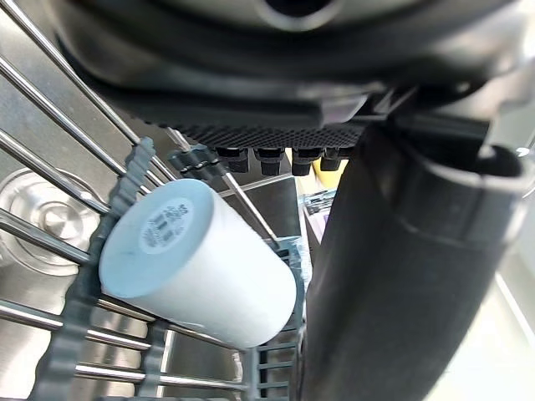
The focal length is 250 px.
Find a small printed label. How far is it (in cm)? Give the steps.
Pixel: (165, 225)
Edge pixels: (142, 250), (190, 202)
Size in pixels = √((190 − 142)² + (250 − 202)²) = 68 px
True size ≈ 3.2 cm
Distance = focal length × true size ÷ size in pixels = 250 × 3.2 ÷ 68 = 11.8 cm
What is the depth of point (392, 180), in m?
0.047
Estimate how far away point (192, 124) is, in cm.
6.1
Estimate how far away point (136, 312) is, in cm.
14.5
